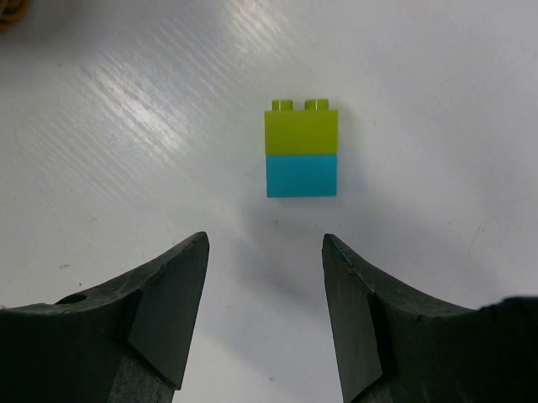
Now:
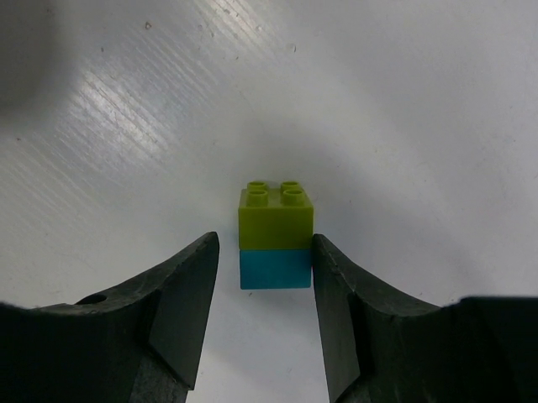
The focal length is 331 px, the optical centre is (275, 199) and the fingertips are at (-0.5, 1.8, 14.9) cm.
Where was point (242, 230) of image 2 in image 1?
[268, 135]
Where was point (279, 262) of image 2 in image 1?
[304, 166]
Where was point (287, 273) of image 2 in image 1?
[314, 179]
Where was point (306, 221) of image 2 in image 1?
[331, 125]
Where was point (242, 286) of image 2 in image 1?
[268, 194]
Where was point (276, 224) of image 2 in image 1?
[301, 129]
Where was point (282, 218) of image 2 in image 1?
[307, 122]
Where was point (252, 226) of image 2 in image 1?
[278, 130]
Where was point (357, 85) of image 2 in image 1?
out of view
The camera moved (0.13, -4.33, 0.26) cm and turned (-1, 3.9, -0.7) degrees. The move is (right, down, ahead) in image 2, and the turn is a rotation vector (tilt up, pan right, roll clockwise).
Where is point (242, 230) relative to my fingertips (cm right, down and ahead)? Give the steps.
Match in image 1: (268, 135)
Lens distortion: small
With the camera's turn undone = (268, 135) rotated by (1, -3.9, 0.7) degrees = (246, 129)
Parallax in y = 129 - 230 = -101 px
Pixels from centre = 129 - 199 = -70 px
Depth = (focal length * move down - pixels from centre * move ahead) / parallax = (331 * (-4.33) - (-70) * 0.26) / (-101) = (-1433.23 - (-18.2)) / (-101) = -1415.03 / (-101) = 14.0 cm
Right of the camera = (x - centre x) * depth / focal length = (242 - 275) * 14.0 / 331 = -1.4 cm
Down from the camera = (y - centre y) * depth / focal length = (230 - 199) * 14.0 / 331 = 1.3 cm
Offset = (right, down, depth) - fingertips = (-1.4, 1.3, 14.0) - (-0.5, 1.8, 14.9) = (-0.9, -0.5, -0.9) cm
Is that point where the fingertips would close? maybe
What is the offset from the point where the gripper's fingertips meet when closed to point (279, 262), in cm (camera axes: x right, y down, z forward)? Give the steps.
Match in image 1: (304, 166)
Lens distortion: small
With the camera's turn undone = (304, 166) rotated by (1, -3.9, 0.7) degrees = (282, 161)
Parallax in y = 161 - 262 = -101 px
Pixels from centre = 161 - 199 = -38 px
Depth = (focal length * move down - pixels from centre * move ahead) / parallax = (331 * (-4.33) - (-38) * 0.26) / (-101) = (-1433.23 - (-9.88)) / (-101) = -1423.35 / (-101) = 14.1 cm
Right of the camera = (x - centre x) * depth / focal length = (279 - 275) * 14.1 / 331 = 0.2 cm
Down from the camera = (y - centre y) * depth / focal length = (262 - 199) * 14.1 / 331 = 2.7 cm
Offset = (right, down, depth) - fingertips = (0.2, 2.7, 14.1) - (-0.5, 1.8, 14.9) = (0.7, 0.9, -0.8) cm
Is that point where the fingertips would close? yes
